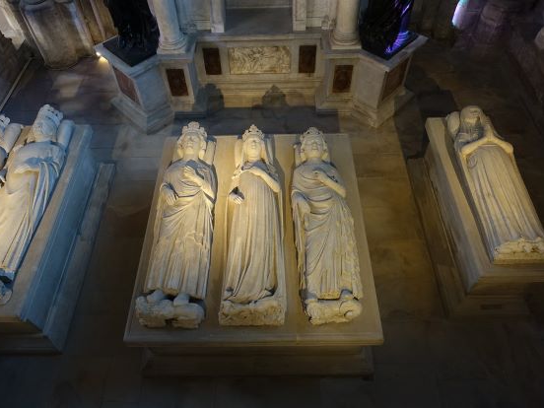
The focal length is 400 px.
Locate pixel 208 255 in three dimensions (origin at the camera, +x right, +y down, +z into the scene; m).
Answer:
(-0.61, 0.50, 3.89)

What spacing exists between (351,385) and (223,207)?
7.33 feet

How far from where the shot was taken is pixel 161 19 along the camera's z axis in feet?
18.0

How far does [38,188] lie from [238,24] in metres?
3.80

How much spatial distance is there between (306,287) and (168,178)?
6.04 feet

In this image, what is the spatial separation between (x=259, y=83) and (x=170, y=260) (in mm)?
3896

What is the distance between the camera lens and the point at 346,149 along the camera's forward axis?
4.85m

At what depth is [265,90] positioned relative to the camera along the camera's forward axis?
670 centimetres

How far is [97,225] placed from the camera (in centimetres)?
519

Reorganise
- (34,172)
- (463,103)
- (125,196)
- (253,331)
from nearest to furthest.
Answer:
1. (253,331)
2. (34,172)
3. (125,196)
4. (463,103)

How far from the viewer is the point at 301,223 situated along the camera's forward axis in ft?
13.1

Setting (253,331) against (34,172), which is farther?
(34,172)

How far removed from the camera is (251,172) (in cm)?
422

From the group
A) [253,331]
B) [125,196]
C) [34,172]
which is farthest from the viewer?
[125,196]

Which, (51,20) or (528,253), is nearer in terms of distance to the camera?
(528,253)

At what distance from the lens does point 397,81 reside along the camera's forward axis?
6173mm

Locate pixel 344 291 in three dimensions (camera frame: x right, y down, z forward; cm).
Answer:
(64, 77, 359)

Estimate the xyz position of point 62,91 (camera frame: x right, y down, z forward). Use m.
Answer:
(-3.65, -1.97, 6.96)

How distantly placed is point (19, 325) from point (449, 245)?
459 centimetres

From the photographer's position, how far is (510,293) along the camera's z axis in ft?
13.9

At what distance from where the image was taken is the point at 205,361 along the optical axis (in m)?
4.04

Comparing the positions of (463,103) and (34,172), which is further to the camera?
(463,103)

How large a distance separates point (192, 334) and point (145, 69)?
395 cm
